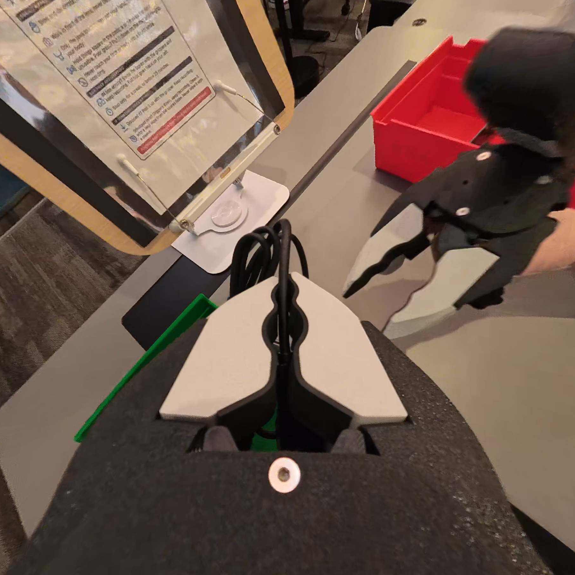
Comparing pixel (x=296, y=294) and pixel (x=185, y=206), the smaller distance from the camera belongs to pixel (x=296, y=294).
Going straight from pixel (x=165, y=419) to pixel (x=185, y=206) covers 0.326 meters.
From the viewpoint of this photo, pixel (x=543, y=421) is 0.277 meters away.
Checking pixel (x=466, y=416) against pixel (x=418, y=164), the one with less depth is pixel (x=466, y=416).
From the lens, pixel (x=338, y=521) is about 0.042 meters away.
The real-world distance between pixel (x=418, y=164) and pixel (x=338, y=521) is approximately 0.479 meters.
